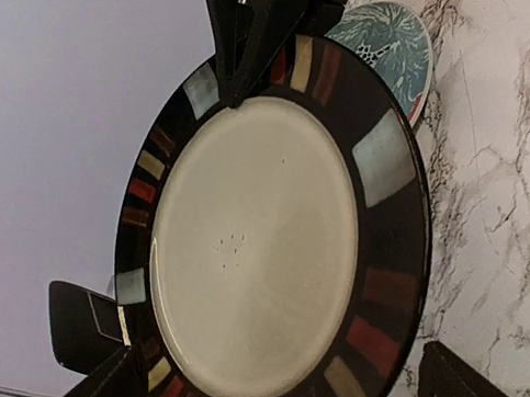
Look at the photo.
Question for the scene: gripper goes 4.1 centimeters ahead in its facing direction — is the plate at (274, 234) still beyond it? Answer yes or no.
Yes.
